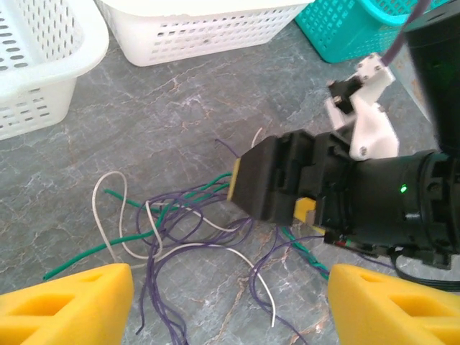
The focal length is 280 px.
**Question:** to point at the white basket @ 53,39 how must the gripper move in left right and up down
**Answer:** 14.7 cm left; 7.0 cm up

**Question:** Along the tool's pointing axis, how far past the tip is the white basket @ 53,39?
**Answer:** roughly 18.5 cm

